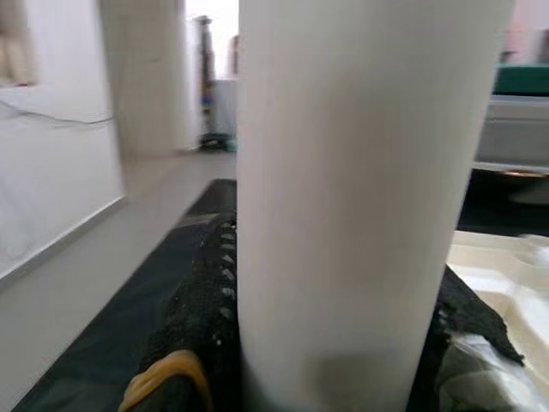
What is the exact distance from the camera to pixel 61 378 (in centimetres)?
27.8

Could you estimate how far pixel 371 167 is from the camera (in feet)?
0.166

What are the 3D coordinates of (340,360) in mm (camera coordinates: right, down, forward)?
(9, 24, 54)

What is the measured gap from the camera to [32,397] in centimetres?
26.3

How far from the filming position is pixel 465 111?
0.052 m

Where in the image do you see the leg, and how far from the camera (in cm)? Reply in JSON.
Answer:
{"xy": [360, 196], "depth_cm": 5.0}

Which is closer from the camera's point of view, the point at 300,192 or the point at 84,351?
the point at 300,192

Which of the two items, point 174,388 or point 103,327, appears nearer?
point 174,388

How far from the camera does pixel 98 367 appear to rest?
29.0 centimetres

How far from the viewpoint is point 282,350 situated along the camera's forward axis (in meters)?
0.055

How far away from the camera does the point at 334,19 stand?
0.152 feet

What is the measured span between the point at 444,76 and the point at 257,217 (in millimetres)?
34

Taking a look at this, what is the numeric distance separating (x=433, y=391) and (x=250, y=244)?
40 millimetres

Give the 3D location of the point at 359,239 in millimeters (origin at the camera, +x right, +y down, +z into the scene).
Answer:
(11, 5, 50)

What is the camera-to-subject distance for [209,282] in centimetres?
6.3

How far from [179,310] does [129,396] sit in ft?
0.047

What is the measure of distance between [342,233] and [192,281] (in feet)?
0.101

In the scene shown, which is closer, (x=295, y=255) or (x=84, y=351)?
(x=295, y=255)
